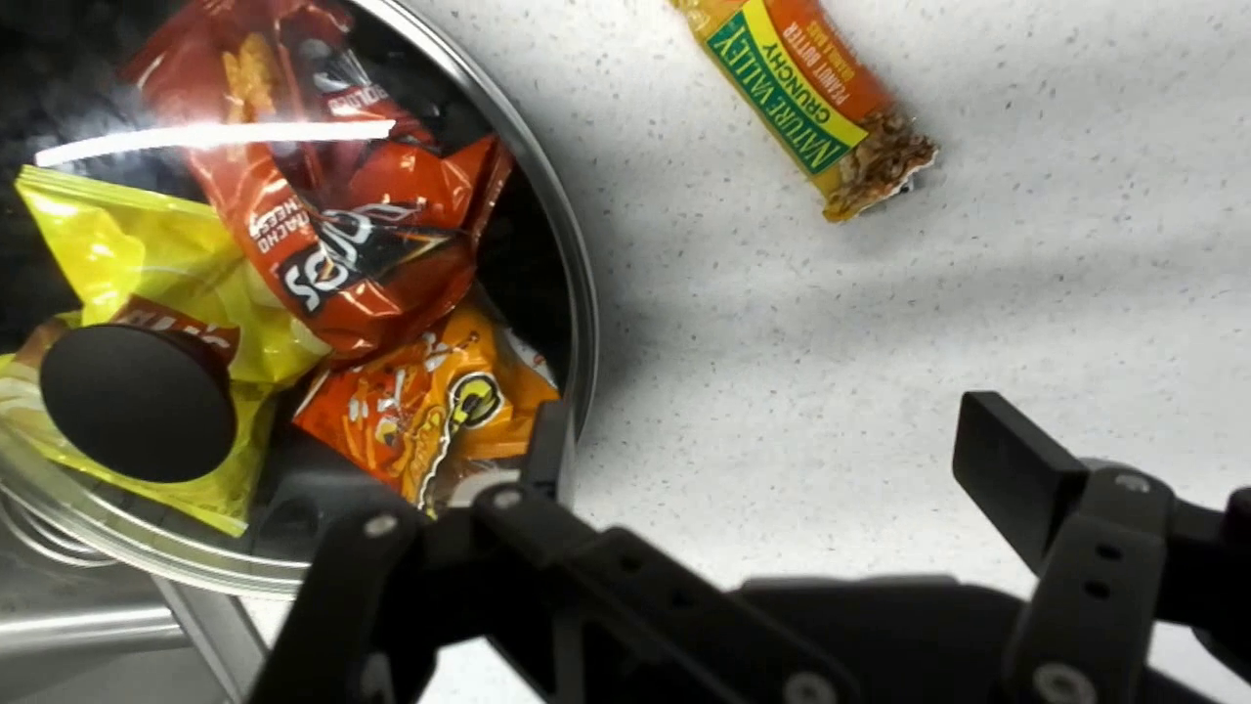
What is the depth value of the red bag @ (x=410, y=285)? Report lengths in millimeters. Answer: I'd estimate 265 mm.
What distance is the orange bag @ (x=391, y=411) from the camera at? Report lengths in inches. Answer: About 11.3 in from the camera.
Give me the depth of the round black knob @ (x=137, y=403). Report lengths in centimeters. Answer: 22.8 cm.
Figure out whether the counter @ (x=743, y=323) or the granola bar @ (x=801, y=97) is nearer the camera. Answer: That would be the granola bar.
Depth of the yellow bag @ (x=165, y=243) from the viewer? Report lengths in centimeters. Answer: Maybe 25.7 cm.
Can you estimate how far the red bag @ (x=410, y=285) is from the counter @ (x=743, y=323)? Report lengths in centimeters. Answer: Looks like 14.9 cm.
